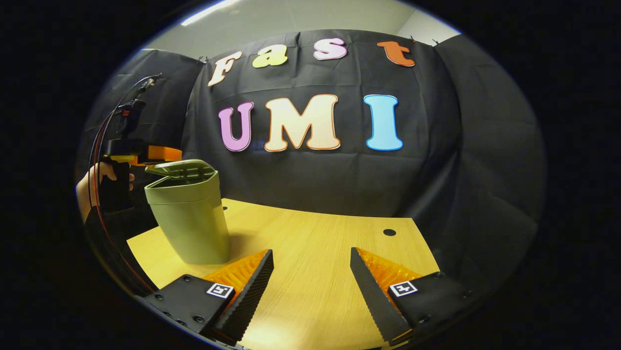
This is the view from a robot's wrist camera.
distance from camera to the spot at pixel (298, 205) in centimeters?
about 87.8 cm
For this image, determine the depth of the table at (312, 254). In centimeters, please.
about 49.6 cm
Is the spot at pixel (313, 64) located more distant from the camera compared to the spot at pixel (433, 135)? Write 1 for yes and 0 for no.
1
Judging from the image, how far is the spot at pixel (298, 205) from the spot at pixel (267, 229) in centimeters?
about 26.5 cm
